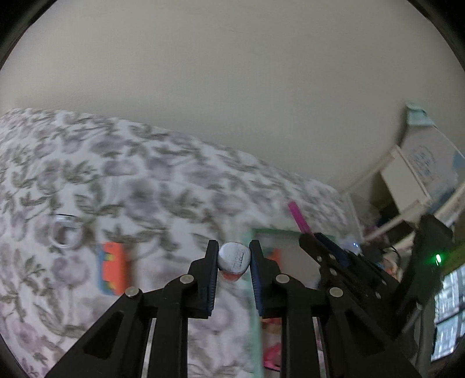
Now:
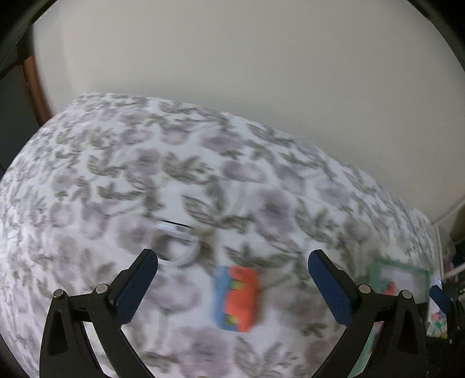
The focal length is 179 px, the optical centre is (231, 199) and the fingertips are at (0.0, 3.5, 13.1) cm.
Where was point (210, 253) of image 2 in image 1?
[92, 235]
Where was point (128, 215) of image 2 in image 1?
[39, 216]
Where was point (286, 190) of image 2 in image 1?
[153, 178]
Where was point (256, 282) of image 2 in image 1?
[125, 254]
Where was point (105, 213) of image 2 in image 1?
[25, 218]
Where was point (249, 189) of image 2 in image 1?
[121, 181]
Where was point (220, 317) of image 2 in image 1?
[103, 285]
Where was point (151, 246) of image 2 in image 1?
[53, 236]
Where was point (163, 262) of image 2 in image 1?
[61, 246]
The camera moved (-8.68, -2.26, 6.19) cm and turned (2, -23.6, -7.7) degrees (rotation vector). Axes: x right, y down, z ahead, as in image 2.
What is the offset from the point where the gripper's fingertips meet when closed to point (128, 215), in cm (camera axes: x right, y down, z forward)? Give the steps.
In image 1: (39, 216)
Lens distortion: too large to triangulate
Depth ≈ 20.8 cm
Right of the camera ≈ -13.7 cm
Down from the camera ≈ 2.0 cm
Offset = (right, down, depth) − fingertips = (-13.7, 2.0, 20.8) − (0.0, 3.5, 13.1) = (-13.7, -1.5, 7.7) cm
If I closed now, would that point be between the fingertips? no
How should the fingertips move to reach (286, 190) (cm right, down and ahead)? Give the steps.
In image 1: (153, 178)
Lens distortion: too large to triangulate
Depth ≈ 25.2 cm
Right of the camera ≈ 8.0 cm
Down from the camera ≈ -1.4 cm
Offset = (right, down, depth) − fingertips = (8.0, -1.4, 25.2) − (0.0, 3.5, 13.1) = (8.0, -4.9, 12.1) cm
If I closed now, would that point be between the fingertips? no
